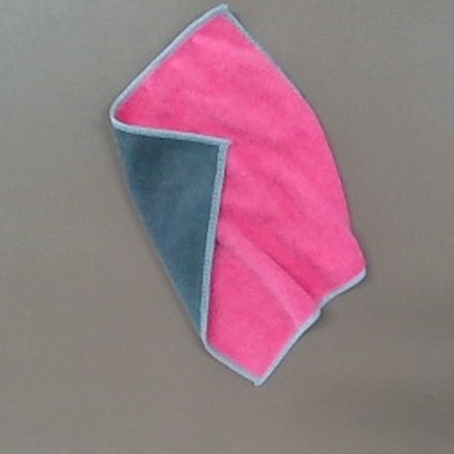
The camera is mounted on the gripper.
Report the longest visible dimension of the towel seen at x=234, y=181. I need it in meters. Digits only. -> 0.254
